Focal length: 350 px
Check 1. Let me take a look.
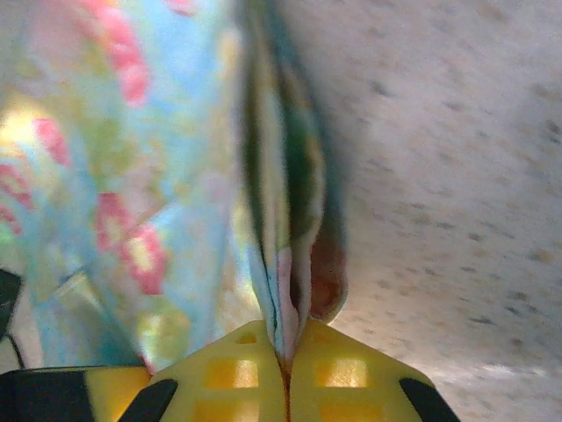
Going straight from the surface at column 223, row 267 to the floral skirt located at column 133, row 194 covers 3 in.
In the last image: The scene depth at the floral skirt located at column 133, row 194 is 7 in.
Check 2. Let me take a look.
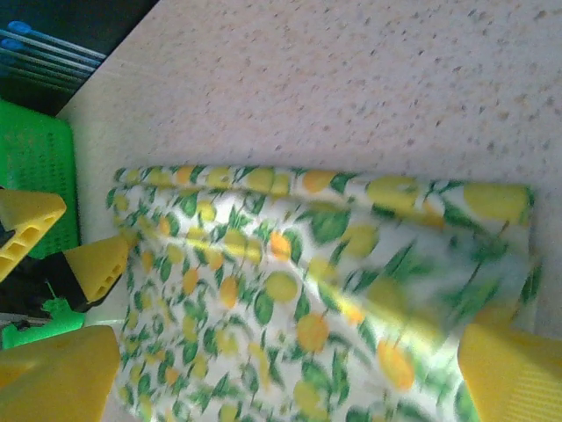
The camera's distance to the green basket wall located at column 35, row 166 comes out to 17 in.
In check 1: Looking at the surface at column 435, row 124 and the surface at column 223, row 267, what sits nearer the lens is the surface at column 435, row 124.
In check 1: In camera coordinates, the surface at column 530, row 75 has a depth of 3 in.
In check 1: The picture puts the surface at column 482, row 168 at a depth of 3 in.
